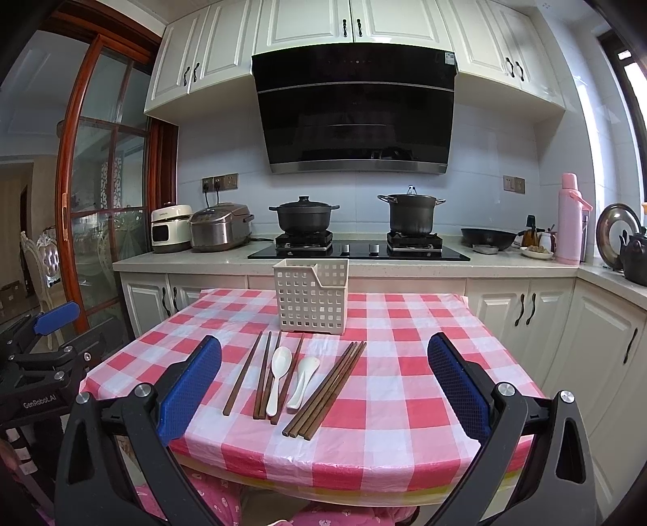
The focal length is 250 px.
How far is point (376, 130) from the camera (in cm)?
101.7
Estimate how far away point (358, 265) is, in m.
0.749
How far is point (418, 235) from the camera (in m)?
0.937
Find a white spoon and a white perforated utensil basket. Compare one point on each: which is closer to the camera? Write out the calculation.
White spoon: pixel (306, 367), depth ≈ 38.1 cm
White perforated utensil basket: pixel (311, 287), depth ≈ 49.6 cm
Depths: 38.1 < 49.6
Closer: white spoon
